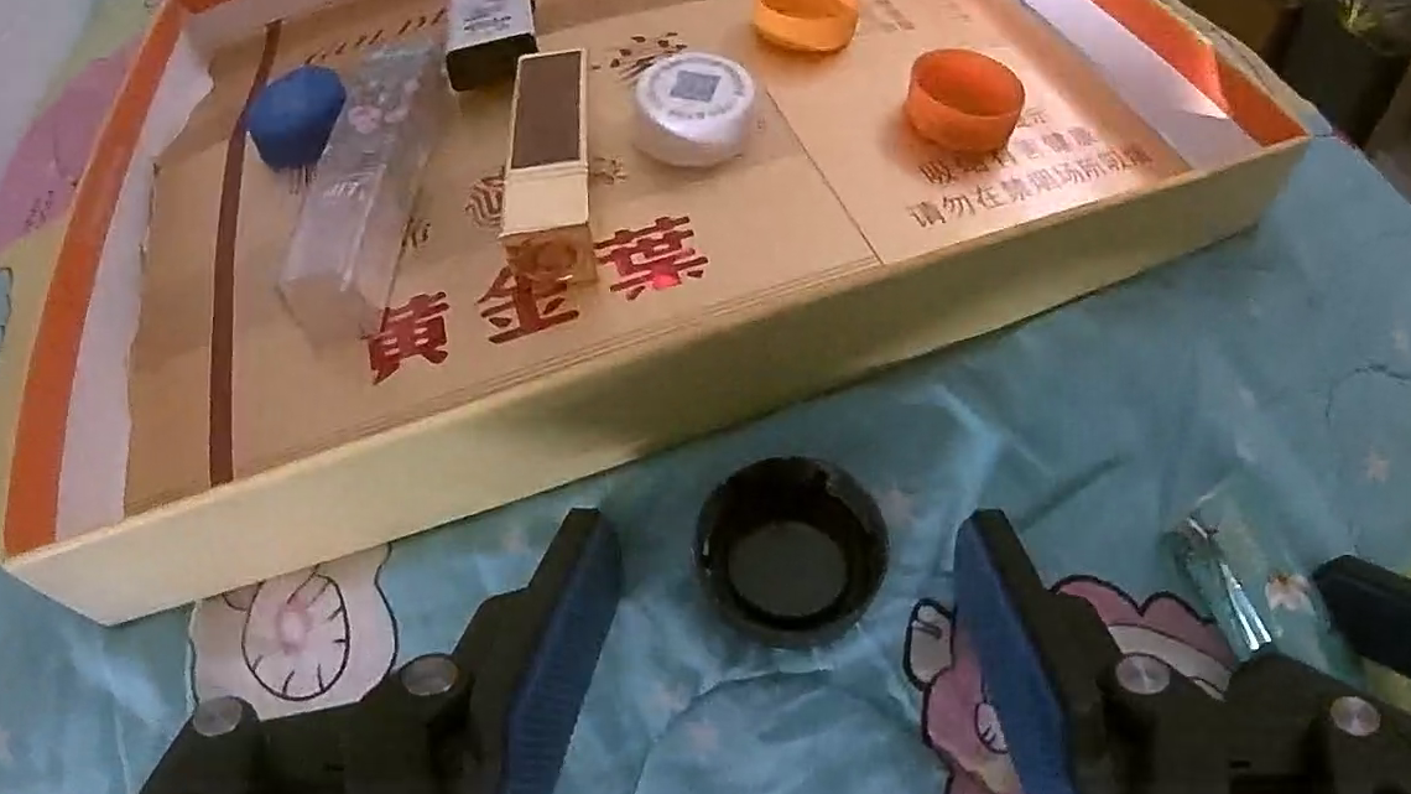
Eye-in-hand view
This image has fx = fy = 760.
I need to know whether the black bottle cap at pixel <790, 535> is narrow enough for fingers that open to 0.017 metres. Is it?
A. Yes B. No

B

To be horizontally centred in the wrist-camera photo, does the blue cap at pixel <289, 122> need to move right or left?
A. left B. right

B

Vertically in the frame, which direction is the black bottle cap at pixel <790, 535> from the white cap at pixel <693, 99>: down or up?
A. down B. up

A

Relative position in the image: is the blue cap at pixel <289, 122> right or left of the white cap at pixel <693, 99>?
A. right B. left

B

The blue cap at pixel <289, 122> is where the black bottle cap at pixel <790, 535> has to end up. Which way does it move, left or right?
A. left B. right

A

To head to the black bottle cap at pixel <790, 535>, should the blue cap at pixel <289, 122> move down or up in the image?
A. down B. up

A

